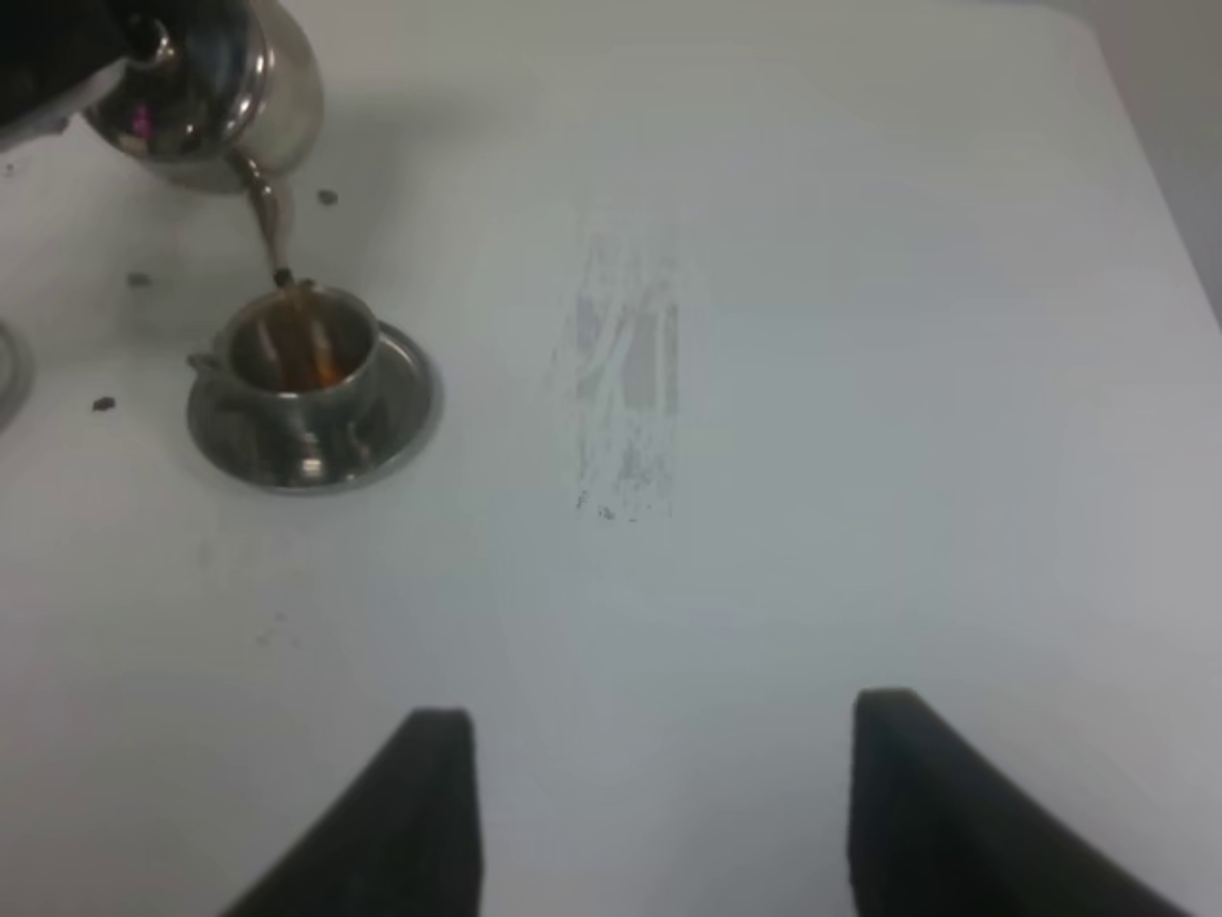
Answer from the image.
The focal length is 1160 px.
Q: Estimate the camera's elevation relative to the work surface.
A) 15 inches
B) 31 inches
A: A) 15 inches
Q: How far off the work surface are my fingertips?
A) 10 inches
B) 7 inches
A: A) 10 inches
